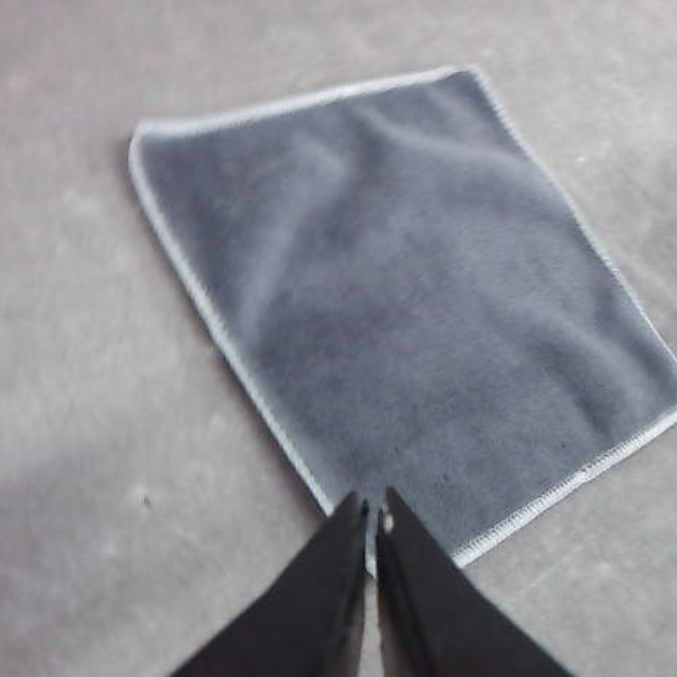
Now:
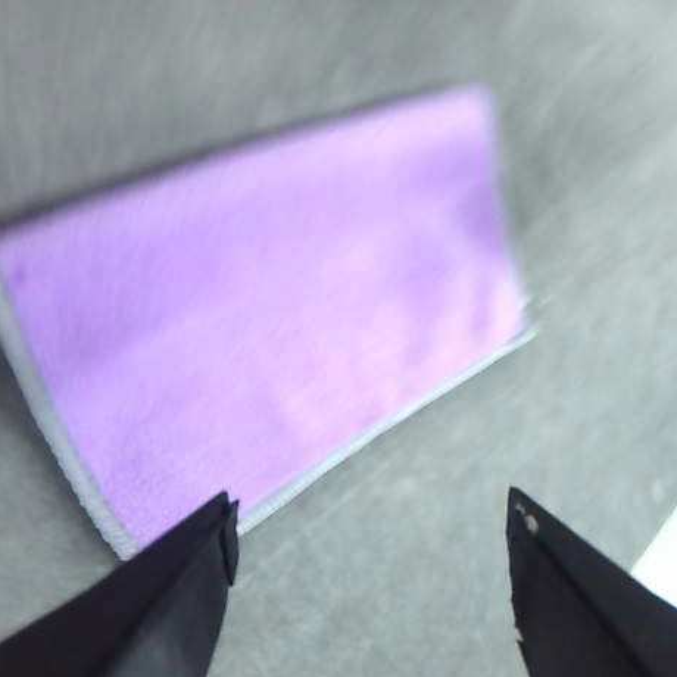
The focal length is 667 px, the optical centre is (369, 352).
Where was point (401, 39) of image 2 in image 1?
[541, 201]
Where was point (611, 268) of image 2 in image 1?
out of view
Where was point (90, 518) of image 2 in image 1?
hidden
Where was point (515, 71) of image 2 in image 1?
[651, 209]
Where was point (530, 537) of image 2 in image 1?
on the gripper
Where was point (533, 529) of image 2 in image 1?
on the gripper
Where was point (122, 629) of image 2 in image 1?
on the gripper
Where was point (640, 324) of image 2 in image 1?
out of view
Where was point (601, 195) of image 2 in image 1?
out of view
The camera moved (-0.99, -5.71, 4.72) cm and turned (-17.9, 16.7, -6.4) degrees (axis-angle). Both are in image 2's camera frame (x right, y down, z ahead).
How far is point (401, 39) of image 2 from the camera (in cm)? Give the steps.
Match in image 1: (541, 201)
Lens distortion: small
Corrected for the turn = (541, 201) rotated by (17.9, -16.7, 6.4) degrees = (380, -21)
Parallax in y = -21 - 39 = -60 px
Pixels from centre = -21 - 352 = -373 px
Depth = (focal length * move down - pixels from centre * move ahead) / parallax = (667 * (-5.71) - (-373) * 4.72) / (-60) = (-3808.57 - (-1760.56)) / (-60) = -2048.01 / (-60) = 34.1 cm
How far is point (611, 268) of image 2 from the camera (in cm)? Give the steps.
Match in image 1: out of view, so can't triangulate
Depth by eye ~ 41.8 cm
